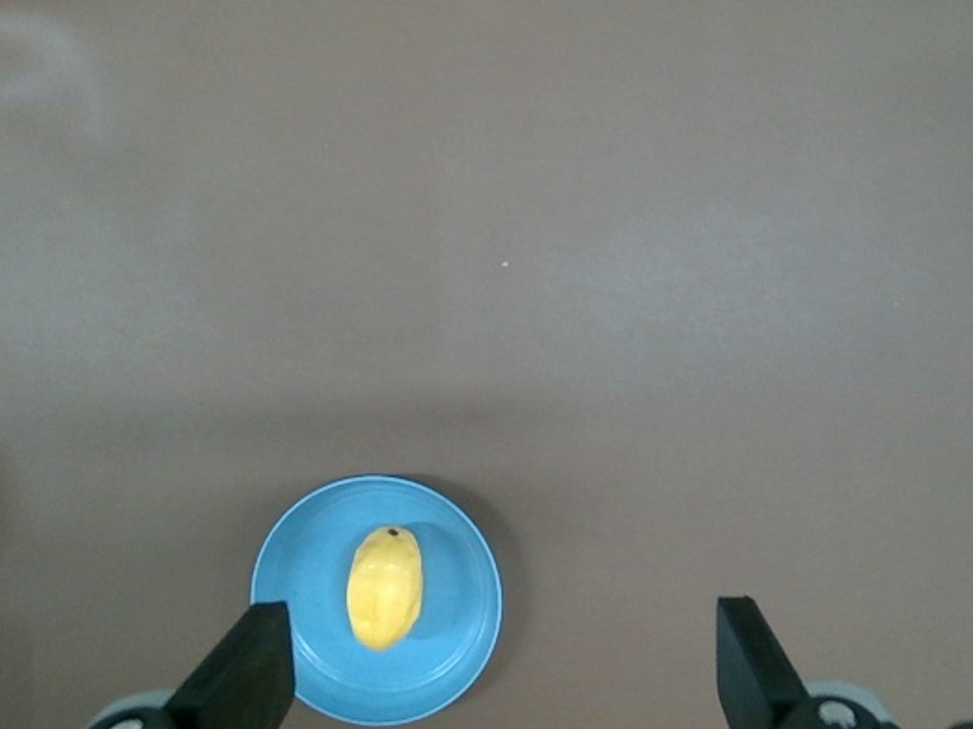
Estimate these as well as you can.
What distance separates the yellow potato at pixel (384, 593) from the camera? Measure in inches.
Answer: I'd say 20.4 inches.
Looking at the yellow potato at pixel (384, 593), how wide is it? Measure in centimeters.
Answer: I'd estimate 5.4 centimeters.
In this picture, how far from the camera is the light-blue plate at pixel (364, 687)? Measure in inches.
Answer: 22.8 inches.
